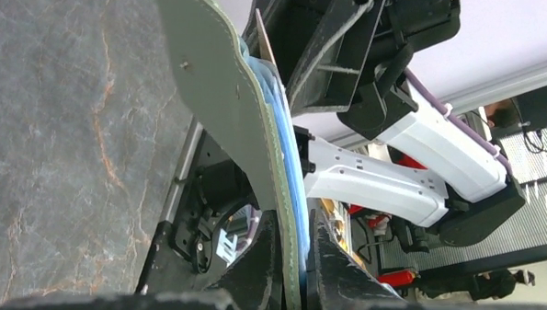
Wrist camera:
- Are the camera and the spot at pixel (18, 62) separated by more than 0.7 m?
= no
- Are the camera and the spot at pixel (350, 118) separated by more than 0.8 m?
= no
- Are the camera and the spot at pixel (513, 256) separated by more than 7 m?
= no
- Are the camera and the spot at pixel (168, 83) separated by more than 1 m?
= no
